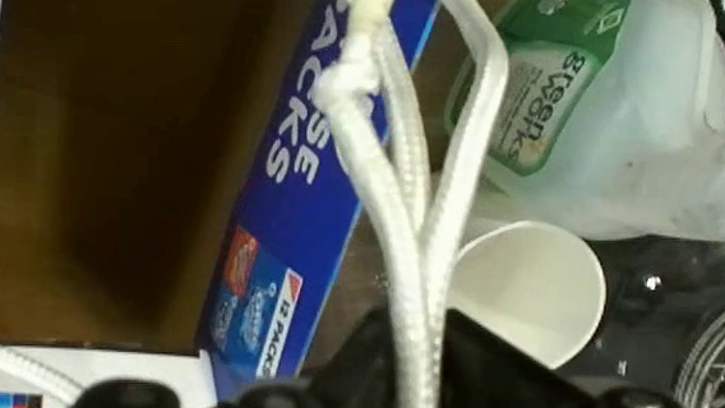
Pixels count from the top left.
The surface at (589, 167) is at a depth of 42 cm.
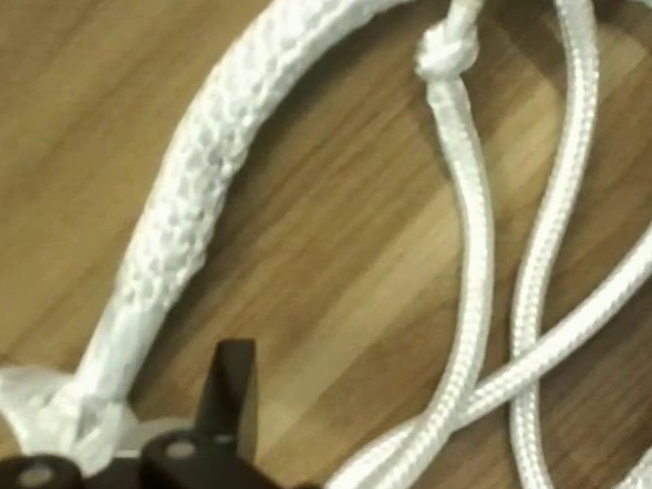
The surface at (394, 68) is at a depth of 16 cm.
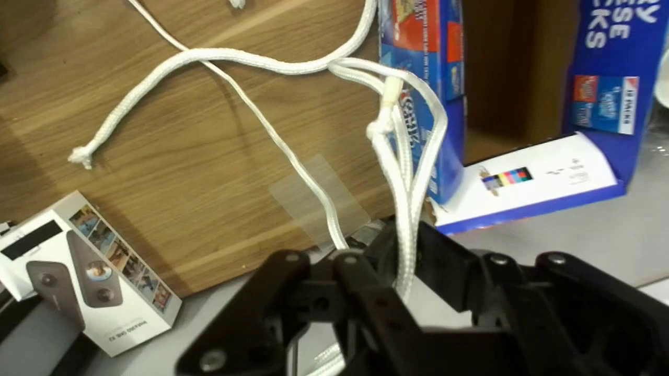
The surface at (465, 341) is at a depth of 9 cm.
